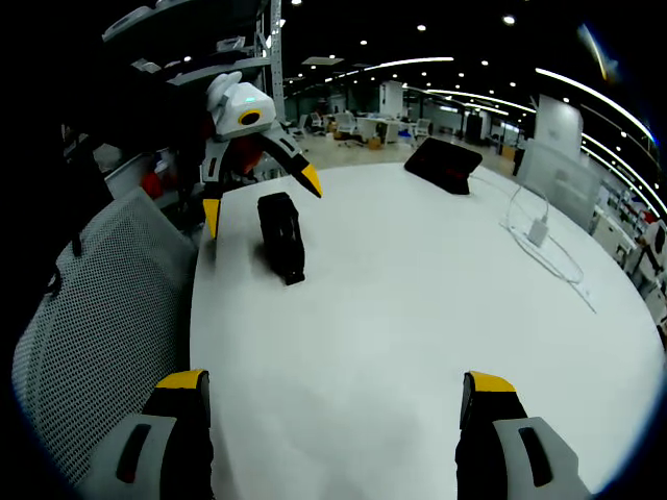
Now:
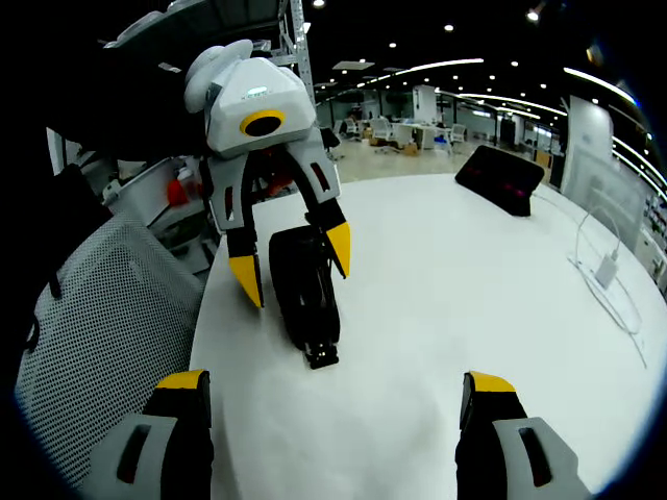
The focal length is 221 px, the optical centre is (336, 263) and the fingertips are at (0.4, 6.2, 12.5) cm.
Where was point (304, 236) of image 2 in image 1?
[280, 196]
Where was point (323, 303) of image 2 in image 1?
[294, 237]
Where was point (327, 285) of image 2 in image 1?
[297, 227]
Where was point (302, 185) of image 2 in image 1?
[275, 152]
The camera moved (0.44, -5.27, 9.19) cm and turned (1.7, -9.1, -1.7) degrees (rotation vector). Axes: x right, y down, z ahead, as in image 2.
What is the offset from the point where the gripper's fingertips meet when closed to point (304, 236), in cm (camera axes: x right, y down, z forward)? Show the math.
In image 1: (280, 196)
Lens distortion: too large to triangulate
Depth ≈ 17.0 cm
Right of the camera = (x − centre x) × depth ÷ focal length = (304 − 336) × 17.0 ÷ 221 = -2.5 cm
Down from the camera = (y − centre y) × depth ÷ focal length = (236 − 263) × 17.0 ÷ 221 = -2.1 cm
Offset = (right, down, depth) − fingertips = (-2.5, -2.1, 17.0) − (0.4, 6.2, 12.5) = (-2.9, -8.3, 4.5) cm
Between the fingers? no
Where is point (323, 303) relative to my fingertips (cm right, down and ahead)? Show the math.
In image 1: (294, 237)
Lens distortion: small
Without the rotation = (294, 237) rotated by (-1.7, 9.1, 1.7) degrees = (330, 243)
Shift in y = 243 − 303 = -60 px
Pixels from centre = 243 − 263 = -20 px
Depth = (focal length × move down − pixels from centre × move ahead) ÷ shift = (221 × (-5.27) − (-20) × 9.19) ÷ (-60) = (-1164.67 − (-183.8)) ÷ (-60) = -980.87 ÷ (-60) = 16.3 cm
Right of the camera = (x − centre x) × depth ÷ focal length = (323 − 336) × 16.3 ÷ 221 = -1.0 cm
Down from the camera = (y − centre y) × depth ÷ focal length = (303 − 263) × 16.3 ÷ 221 = 3.0 cm
Offset = (right, down, depth) − fingertips = (-1.0, 3.0, 16.3) − (0.4, 6.2, 12.5) = (-1.4, -3.2, 3.8) cm
Between the fingers? no
